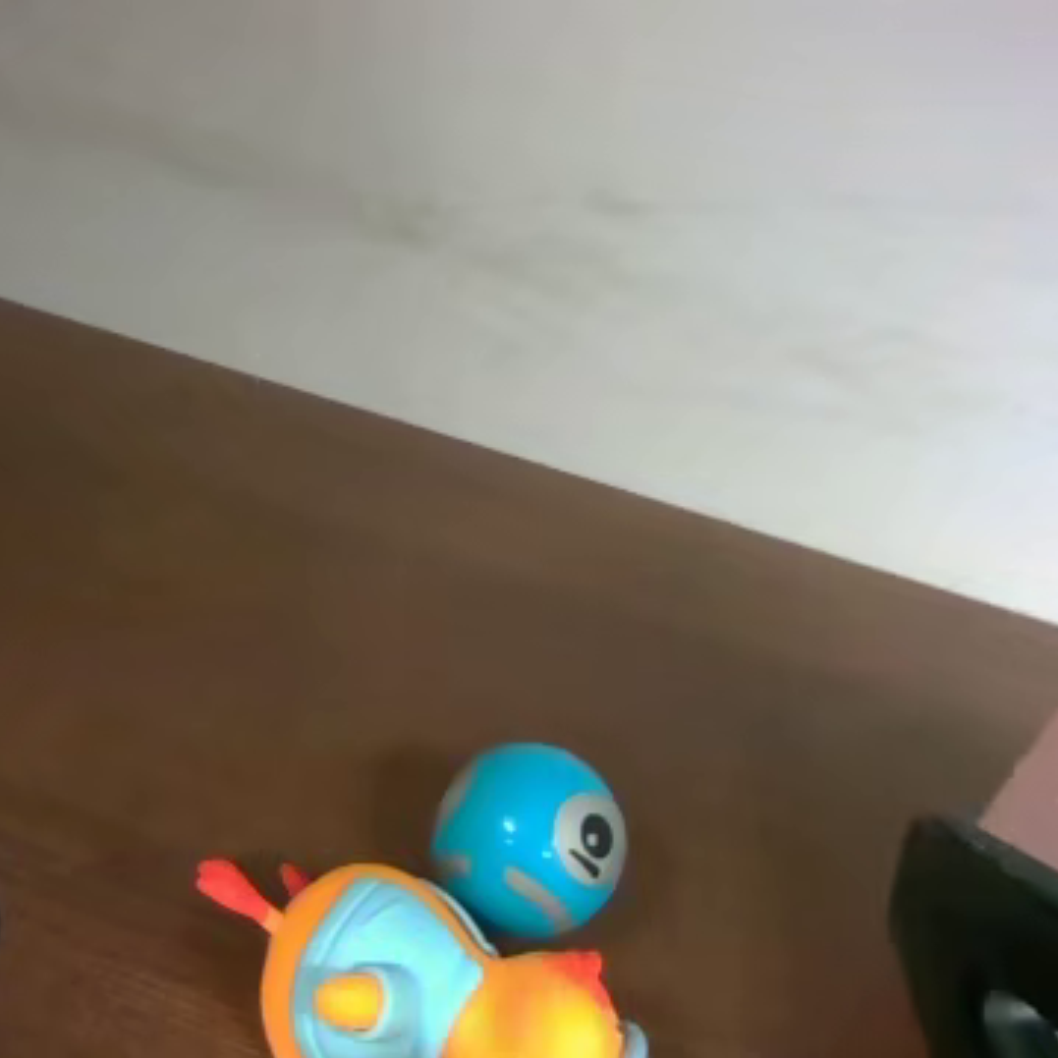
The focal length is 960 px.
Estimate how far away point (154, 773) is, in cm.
32.8
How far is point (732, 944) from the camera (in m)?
0.322
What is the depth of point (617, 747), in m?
0.400
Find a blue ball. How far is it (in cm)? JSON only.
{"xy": [529, 823], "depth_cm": 27.6}
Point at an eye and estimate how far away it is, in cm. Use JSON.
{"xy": [587, 826], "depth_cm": 27.9}
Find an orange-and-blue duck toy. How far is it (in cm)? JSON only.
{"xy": [393, 988], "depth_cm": 22.2}
